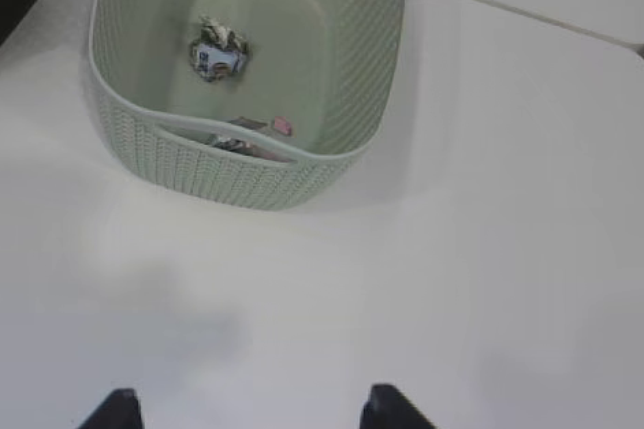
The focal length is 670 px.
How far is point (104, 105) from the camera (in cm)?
32.1
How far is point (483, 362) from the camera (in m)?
0.40
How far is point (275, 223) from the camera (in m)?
0.40
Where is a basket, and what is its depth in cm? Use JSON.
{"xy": [322, 23], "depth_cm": 46.3}
